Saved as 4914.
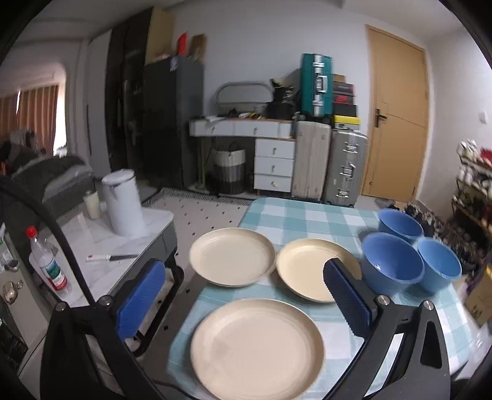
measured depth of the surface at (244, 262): 0.4 m.
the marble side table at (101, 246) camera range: 0.5 m.
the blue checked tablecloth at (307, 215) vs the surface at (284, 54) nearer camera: The blue checked tablecloth at (307, 215).
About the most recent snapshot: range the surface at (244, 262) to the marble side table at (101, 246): 0.5 m.
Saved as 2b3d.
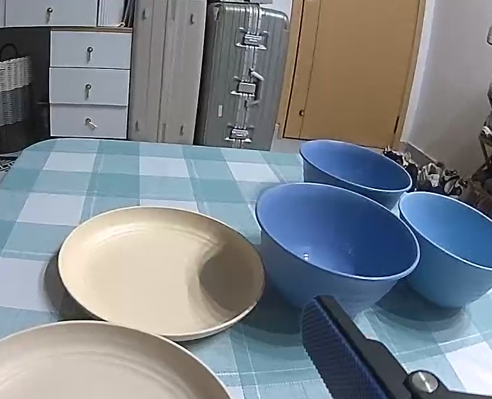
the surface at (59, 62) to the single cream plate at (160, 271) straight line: 1.4 m.
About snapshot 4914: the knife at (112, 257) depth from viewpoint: 0.5 m.
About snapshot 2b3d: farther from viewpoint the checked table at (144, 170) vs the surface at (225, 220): The checked table at (144, 170).
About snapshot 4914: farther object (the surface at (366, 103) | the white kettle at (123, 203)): The surface at (366, 103).
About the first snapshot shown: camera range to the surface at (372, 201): 1.9 m.
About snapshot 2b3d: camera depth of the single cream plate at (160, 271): 0.4 m.
